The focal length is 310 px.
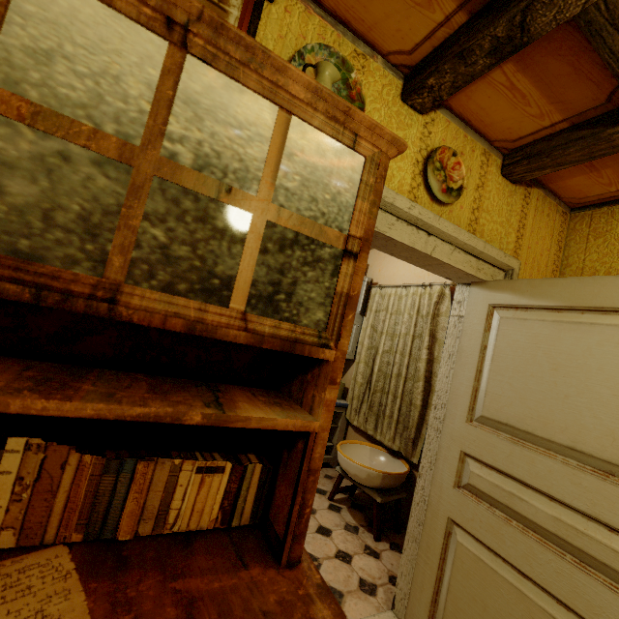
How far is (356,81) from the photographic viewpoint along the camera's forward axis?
1355 mm

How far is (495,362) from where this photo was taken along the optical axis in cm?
169

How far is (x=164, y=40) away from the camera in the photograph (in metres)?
0.65

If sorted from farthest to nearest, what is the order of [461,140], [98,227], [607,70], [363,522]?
1. [363,522]
2. [461,140]
3. [607,70]
4. [98,227]

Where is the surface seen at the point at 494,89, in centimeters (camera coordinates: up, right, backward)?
(106, 89, -149)

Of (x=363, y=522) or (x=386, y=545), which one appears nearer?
(x=386, y=545)

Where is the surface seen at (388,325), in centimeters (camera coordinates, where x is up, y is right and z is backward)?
(-18, 90, -355)

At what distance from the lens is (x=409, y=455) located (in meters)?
2.93

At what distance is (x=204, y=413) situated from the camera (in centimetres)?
72

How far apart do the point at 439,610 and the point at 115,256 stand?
227cm

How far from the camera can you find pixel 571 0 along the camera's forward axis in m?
0.98

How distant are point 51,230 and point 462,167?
1.85 metres

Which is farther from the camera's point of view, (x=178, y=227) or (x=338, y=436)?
(x=338, y=436)

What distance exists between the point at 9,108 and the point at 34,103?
0.13 ft

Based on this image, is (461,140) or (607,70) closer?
(607,70)

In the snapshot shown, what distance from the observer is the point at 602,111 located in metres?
1.48

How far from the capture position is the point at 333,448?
3.88 meters

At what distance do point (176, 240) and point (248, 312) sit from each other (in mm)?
227

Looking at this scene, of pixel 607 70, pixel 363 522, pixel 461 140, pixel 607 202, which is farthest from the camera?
pixel 363 522

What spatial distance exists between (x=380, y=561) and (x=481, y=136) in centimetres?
303

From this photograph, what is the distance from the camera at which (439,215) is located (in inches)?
66.4

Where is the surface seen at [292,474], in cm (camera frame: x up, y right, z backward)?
(-49, -5, -92)

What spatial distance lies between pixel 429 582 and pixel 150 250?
2196 millimetres
